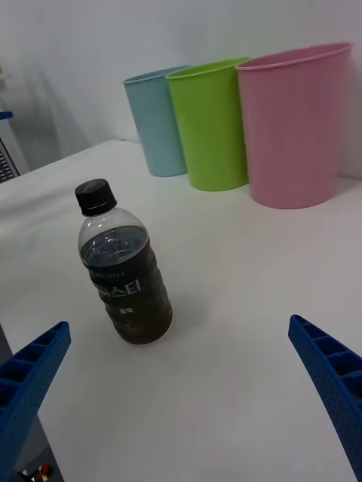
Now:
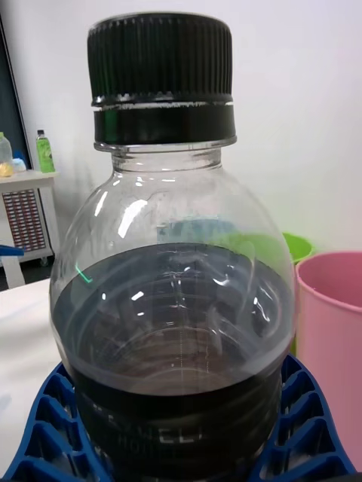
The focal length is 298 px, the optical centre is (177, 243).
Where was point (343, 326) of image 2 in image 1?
[266, 82]
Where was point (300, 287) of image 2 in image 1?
[238, 71]
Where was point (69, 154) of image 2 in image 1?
[13, 53]
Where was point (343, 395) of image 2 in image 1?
[274, 141]
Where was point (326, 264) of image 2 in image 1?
[262, 65]
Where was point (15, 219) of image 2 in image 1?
out of view
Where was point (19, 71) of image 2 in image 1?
out of view
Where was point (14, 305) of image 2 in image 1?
[11, 190]
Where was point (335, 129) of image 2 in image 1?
out of view
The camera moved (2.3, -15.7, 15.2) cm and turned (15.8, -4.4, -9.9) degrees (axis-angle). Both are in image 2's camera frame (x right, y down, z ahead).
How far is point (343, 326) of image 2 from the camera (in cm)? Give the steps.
Same point in image 1: (266, 82)
Lens distortion: small
Without the rotation = (266, 82) rotated by (-15.8, 4.4, 9.9) degrees = (300, 191)
Shift in y = 191 − 326 = -135 px
Pixels from centre = 191 − 243 = -52 px
Depth = (focal length × move down − pixels from centre × move ahead) / shift = (298 × (-15.7) − (-52) × 15.2) / (-135) = (-4678.6 − (-790.4)) / (-135) = -3888.2 / (-135) = 28.8 cm
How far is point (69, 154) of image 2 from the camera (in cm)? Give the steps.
Same point in image 1: (13, 53)
Lens distortion: too large to triangulate
Depth ≈ 168.3 cm
